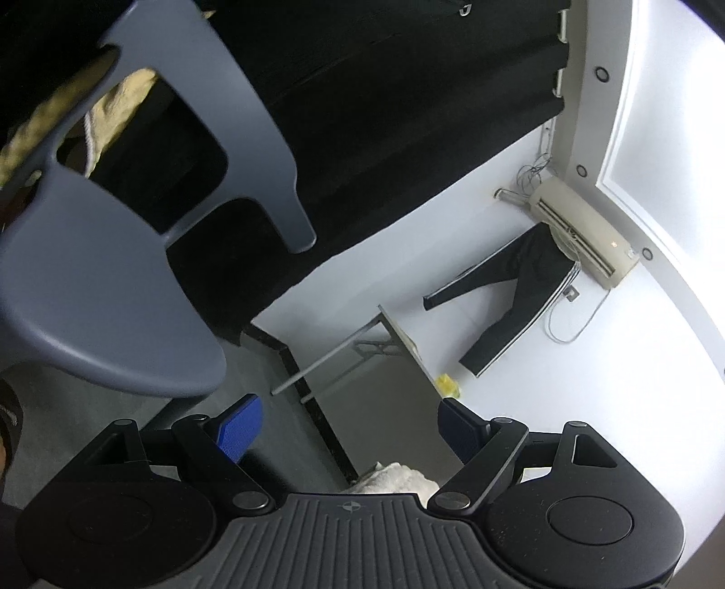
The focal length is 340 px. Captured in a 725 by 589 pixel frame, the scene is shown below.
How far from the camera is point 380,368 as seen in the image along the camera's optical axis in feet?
6.718

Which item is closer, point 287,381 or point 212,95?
point 212,95

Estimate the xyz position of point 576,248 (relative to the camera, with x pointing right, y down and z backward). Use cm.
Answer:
(147.3, -50.0, -183.2)

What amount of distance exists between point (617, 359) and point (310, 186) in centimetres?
198.4

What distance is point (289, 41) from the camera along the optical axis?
0.532 meters

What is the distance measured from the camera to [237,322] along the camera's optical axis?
173.0 cm

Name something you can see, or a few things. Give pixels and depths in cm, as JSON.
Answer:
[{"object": "air conditioner", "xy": [584, 231], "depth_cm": 178.2}]

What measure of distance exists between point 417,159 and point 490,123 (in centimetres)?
49.4

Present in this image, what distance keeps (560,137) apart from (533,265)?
103.2cm

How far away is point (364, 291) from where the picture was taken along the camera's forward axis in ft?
7.473

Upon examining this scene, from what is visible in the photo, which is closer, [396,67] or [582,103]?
[396,67]

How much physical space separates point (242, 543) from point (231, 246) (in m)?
1.421

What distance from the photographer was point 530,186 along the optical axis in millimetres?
2072

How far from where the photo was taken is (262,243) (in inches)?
55.87

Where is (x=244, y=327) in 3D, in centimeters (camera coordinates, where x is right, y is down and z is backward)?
(-62.7, 1.2, -198.4)

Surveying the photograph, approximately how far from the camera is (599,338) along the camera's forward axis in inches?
67.09

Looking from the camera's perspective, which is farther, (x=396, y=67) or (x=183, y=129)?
(x=396, y=67)

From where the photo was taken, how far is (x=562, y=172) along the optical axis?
199.9 centimetres
